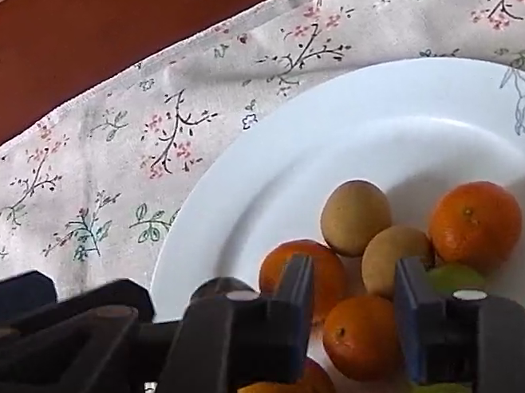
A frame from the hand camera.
Question: From this photo, how wide is the brown round fruit seen at (x=357, y=211)? A rough figure will do.
Answer: 29 mm

Question: Kindly provide the distance between the brown round fruit seen at (x=357, y=211) and the white plate seen at (x=419, y=128). A rough figure will do.
Answer: 61 mm

Question: Looking at this photo, is the white plate seen at (x=419, y=128) or the brown round fruit seen at (x=357, y=211) farther from where the picture was taken?
Answer: The white plate

